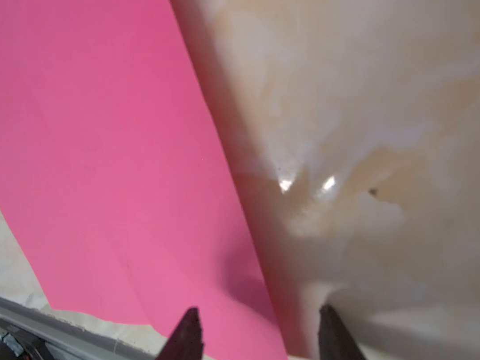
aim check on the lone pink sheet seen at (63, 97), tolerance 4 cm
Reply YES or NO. NO
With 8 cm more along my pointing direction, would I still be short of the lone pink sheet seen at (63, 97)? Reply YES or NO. NO
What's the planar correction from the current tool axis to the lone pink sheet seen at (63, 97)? 7.4 cm left, 5.8 cm up
